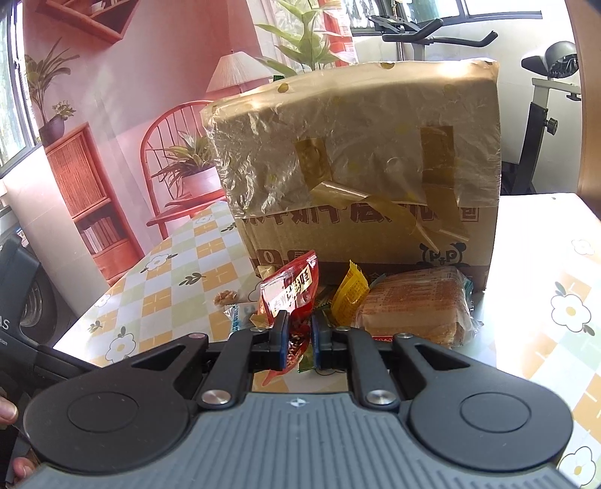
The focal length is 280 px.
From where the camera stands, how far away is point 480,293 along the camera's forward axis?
0.766 feet

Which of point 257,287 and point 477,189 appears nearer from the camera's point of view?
point 477,189

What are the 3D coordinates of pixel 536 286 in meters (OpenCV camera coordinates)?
(0.249, 0.041, 0.210)

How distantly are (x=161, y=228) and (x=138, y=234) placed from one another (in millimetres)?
87

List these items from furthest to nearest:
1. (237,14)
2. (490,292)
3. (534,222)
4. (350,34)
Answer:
1. (350,34)
2. (237,14)
3. (534,222)
4. (490,292)

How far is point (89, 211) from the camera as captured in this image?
29.09 inches

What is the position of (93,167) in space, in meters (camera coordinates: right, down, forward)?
(-0.655, -0.255, 0.693)

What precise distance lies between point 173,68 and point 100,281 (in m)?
0.817

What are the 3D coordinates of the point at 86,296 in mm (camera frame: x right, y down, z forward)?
(-1000, 231, 1035)

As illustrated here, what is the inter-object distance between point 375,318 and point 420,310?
34 millimetres

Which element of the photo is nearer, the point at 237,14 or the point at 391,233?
the point at 391,233

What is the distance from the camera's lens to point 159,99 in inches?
27.69

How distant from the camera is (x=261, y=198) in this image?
275mm

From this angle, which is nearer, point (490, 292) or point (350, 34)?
point (490, 292)

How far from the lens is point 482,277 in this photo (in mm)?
224

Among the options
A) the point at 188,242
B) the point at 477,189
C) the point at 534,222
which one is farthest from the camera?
the point at 188,242

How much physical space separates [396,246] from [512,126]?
1072 millimetres

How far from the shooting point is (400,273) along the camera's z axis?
0.855 ft

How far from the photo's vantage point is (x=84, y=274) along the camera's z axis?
0.954 metres

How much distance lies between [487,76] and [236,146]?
9.00 inches

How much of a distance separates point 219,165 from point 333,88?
146mm

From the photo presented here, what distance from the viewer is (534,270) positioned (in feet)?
0.748

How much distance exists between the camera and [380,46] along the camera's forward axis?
110.7cm
